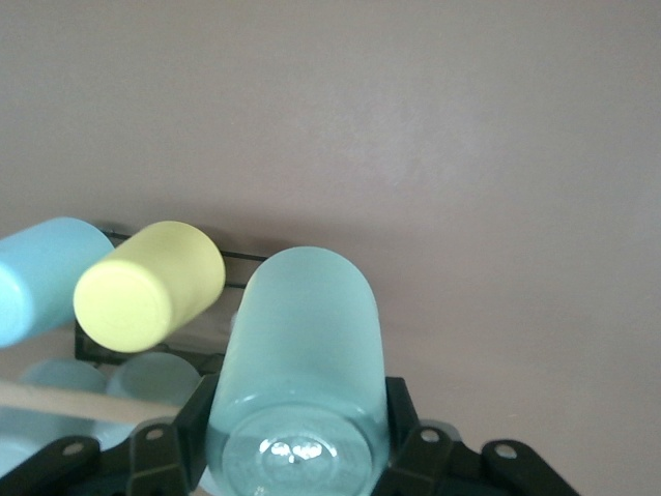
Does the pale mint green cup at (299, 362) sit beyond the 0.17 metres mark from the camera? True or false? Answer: False
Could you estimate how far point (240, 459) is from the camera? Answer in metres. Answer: 0.116 metres
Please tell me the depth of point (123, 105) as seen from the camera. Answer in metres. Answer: 0.362 metres
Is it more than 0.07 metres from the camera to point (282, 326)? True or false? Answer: True
